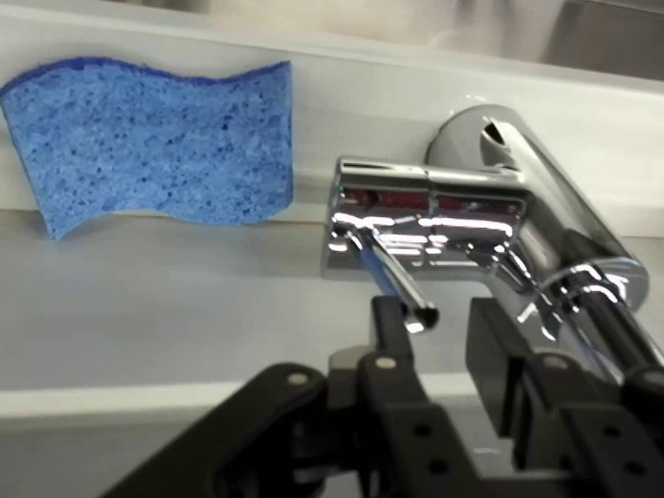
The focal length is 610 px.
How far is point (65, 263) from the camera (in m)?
0.253
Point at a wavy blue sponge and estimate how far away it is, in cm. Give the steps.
Location: (156, 142)
Endpoints: (16, 152), (292, 130)
Apparent size = √((292 − 16)² + (152 − 130)²) = 277 px
Physical size ≈ 10.5 cm
Distance from the camera = focal length × physical size ÷ apparent size = 610 × 10.5 ÷ 277 = 23.1 cm
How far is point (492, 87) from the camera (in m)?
0.281
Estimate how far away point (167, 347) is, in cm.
23.5
